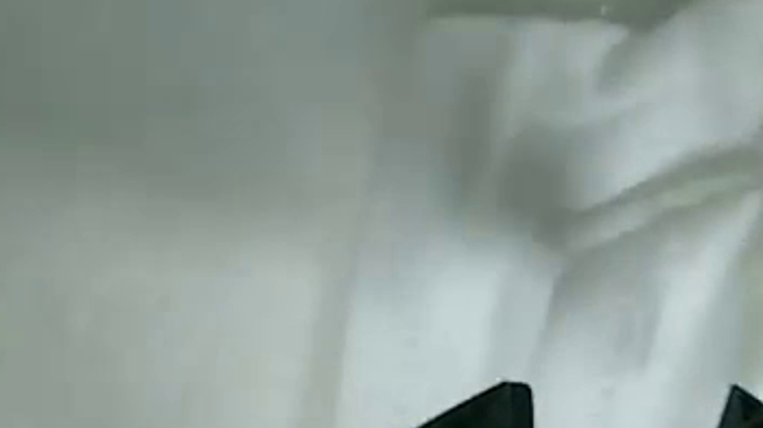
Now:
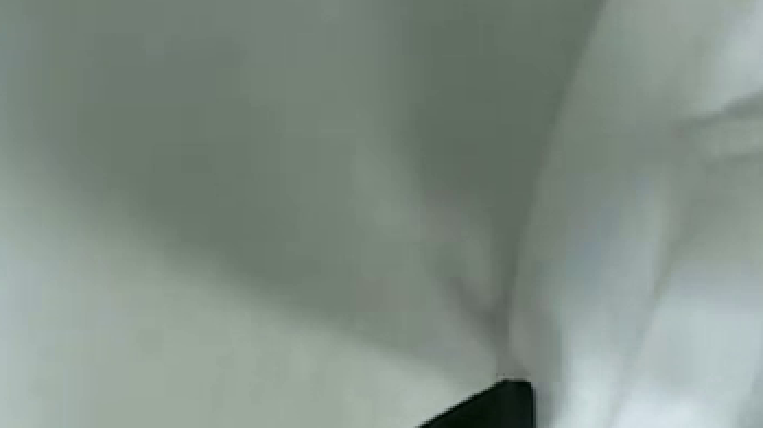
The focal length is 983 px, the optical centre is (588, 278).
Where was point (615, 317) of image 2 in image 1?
[369, 272]
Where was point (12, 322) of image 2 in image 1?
out of view
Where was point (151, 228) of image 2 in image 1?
out of view
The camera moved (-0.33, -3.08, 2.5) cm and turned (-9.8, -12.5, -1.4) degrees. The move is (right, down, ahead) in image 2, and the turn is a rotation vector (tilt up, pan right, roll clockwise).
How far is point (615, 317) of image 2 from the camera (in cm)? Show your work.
In image 1: (369, 272)
Lens distortion: small
Corrected for the turn = (369, 272) rotated by (9.8, 12.5, 1.4) degrees = (588, 101)
Parallax in y = 101 - 317 = -216 px
Pixels from centre = 101 - 278 = -177 px
Depth = (focal length · move down - pixels from centre · move ahead) / parallax = (983 · (-3.08) - (-177) · 2.5) / (-216) = (-3027.64 - (-442.5)) / (-216) = -2585.14 / (-216) = 12.0 cm
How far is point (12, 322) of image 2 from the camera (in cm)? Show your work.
In image 1: out of view, so can't triangulate
Depth ≈ 12.7 cm
